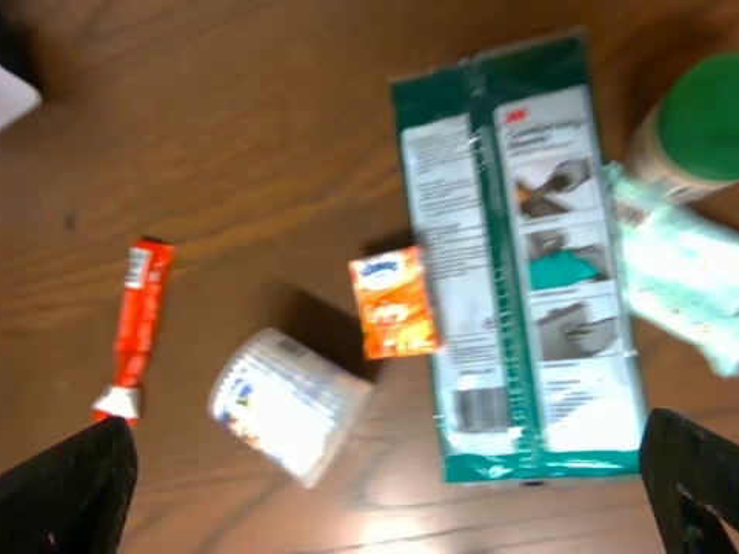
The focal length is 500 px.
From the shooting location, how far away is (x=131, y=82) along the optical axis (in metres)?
0.447

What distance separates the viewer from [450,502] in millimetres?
361

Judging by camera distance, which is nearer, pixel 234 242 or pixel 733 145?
pixel 733 145

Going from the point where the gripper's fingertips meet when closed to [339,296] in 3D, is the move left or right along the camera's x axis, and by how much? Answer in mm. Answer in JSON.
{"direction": "left", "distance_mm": 25}

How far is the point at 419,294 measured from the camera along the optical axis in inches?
13.28

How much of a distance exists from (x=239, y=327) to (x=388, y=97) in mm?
218

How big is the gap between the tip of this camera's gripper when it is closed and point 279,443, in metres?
0.241

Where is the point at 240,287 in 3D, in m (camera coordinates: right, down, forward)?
(-0.105, 0.008, 0.410)

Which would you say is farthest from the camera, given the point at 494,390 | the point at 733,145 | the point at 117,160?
the point at 117,160

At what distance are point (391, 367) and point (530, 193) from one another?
160 mm

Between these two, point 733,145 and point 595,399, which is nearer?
point 733,145

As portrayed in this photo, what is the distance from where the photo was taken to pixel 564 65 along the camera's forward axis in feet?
1.124

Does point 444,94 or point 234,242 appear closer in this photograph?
point 444,94

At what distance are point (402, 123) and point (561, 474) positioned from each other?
0.902ft

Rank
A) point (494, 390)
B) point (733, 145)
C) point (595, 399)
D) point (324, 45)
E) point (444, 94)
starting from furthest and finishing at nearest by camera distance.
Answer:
point (324, 45) > point (444, 94) > point (494, 390) > point (595, 399) > point (733, 145)

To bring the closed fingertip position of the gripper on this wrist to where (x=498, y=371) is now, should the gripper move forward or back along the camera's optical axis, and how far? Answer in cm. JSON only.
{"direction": "forward", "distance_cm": 24.7}

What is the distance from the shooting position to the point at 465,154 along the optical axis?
14.07 inches

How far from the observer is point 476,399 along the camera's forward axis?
1.139 ft

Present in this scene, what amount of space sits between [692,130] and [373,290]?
0.680ft

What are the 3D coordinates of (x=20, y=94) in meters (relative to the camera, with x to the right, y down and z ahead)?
(-0.314, -0.164, 0.450)

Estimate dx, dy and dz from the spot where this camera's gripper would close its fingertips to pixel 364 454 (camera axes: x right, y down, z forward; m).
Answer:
(-0.005, 0.100, 0.283)

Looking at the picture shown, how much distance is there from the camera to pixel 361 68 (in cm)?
39.5

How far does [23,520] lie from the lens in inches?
2.70

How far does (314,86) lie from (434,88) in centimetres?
9.9

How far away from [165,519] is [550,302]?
35.4 cm

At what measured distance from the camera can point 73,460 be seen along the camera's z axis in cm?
7.9

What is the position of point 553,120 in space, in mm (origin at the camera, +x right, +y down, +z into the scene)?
(126, -107, 338)
